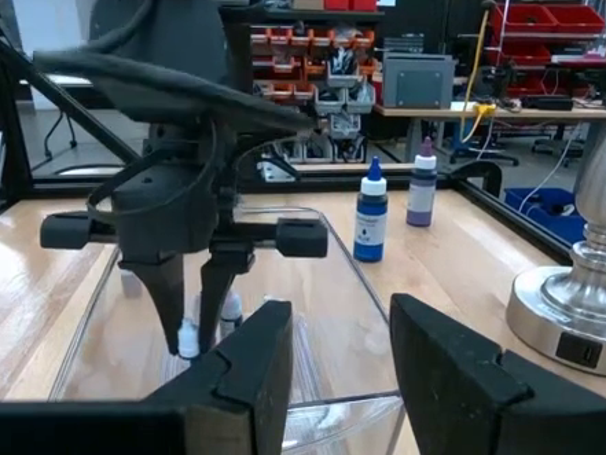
the spot at column 526, row 294 z distance from camera: 38.3 centimeters
extra depth of the spot at column 518, row 165 over the spot at column 399, row 112: 143.8 centimeters
far object the spot at column 360, row 384 vs the spot at column 443, row 173: the spot at column 443, row 173
front-most of the spot at column 605, row 79, the spot at column 583, row 345: the spot at column 583, row 345
distance between the spot at column 399, row 112 and the spot at column 443, row 173: 156.1 centimeters
3D distance between the spot at column 360, row 384 and the spot at column 605, row 79: 417.9 centimeters
